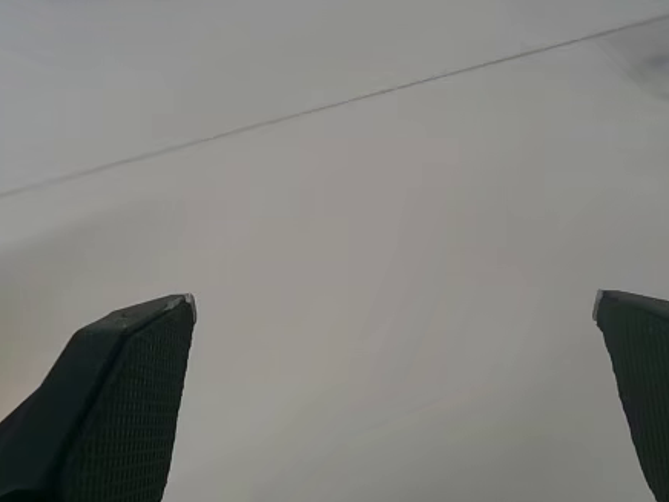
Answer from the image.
<question>Which of the surface at (347, 99) and the surface at (103, 436) is at the greater distance from the camera?</question>
<answer>The surface at (347, 99)</answer>
<question>Can you tell if the surface at (77, 427) is more than 1.9 inches away from the camera?</question>
<answer>Yes</answer>
<question>please estimate depth for the surface at (43, 399)
Report lengths in inches.</question>
<answer>2.6 inches</answer>
<question>distance camera the surface at (609, 327)
Report lengths in inches.</question>
<answer>3.9 inches</answer>
<question>How do the surface at (141, 347) and the surface at (659, 71) compare, which is closer to the camera?</question>
<answer>The surface at (141, 347)</answer>
